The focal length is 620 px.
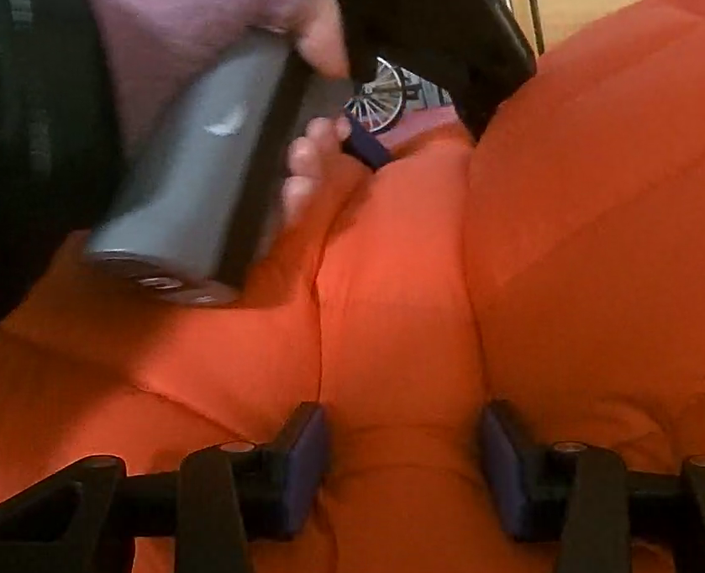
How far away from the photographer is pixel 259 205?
0.494ft

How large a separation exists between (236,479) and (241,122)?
8.4 centimetres

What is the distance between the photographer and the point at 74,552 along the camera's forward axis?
0.213ft

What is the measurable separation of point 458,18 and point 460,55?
18 millimetres

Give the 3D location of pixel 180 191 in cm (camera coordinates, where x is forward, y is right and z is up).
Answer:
(13.3, -3.8, 2.0)

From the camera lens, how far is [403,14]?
0.651 feet

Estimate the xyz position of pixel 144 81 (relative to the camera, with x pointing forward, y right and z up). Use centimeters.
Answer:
(12.7, -4.6, 4.4)

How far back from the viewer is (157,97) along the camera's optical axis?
13.2cm

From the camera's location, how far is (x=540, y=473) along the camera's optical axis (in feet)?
0.312

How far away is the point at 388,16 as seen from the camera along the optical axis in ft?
0.653

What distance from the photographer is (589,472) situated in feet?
0.279

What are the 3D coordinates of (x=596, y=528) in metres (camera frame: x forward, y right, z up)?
(0.071, 0.030, -0.031)

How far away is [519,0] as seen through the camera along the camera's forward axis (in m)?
0.364

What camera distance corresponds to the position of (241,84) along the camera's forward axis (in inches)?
5.69

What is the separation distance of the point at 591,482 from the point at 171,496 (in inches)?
2.41
